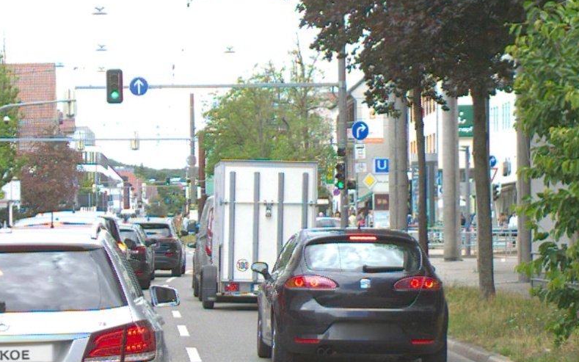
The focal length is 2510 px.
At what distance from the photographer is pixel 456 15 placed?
36.1 meters

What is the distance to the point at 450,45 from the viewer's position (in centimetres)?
3628

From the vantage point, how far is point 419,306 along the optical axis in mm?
24281

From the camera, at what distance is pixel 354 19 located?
151ft

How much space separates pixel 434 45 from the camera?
36786 mm

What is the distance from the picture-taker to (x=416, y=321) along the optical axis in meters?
24.2

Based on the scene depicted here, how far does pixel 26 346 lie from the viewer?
44.2ft

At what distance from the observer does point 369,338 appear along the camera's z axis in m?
24.1

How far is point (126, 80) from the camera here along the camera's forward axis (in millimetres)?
76380
